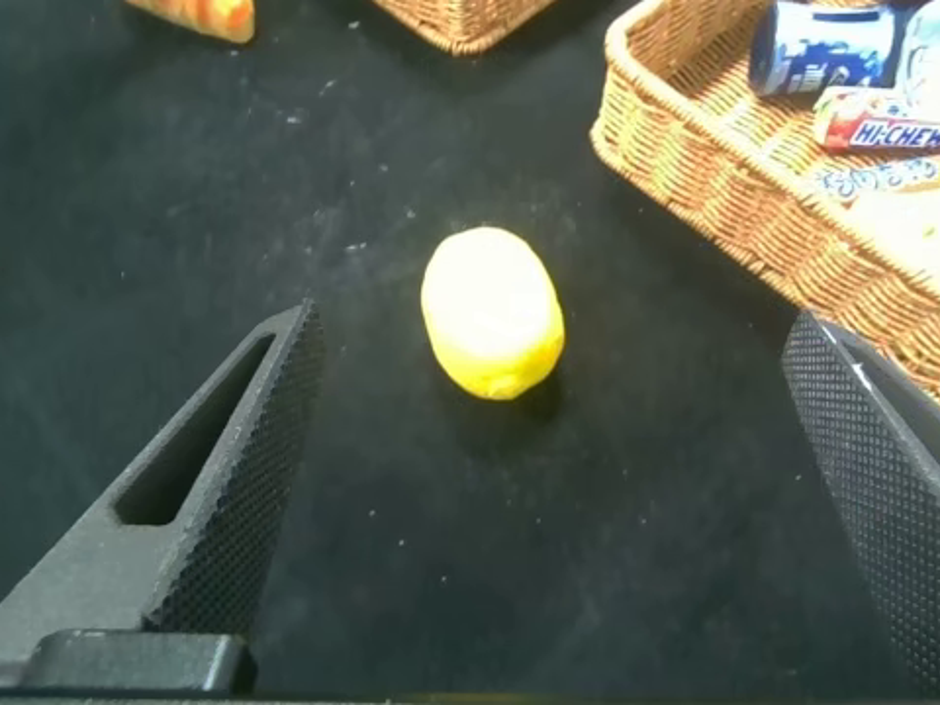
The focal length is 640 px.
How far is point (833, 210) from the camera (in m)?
0.272
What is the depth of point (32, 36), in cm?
41.5
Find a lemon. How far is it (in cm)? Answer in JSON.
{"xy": [494, 312], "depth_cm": 27.1}
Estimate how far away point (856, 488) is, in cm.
10.3
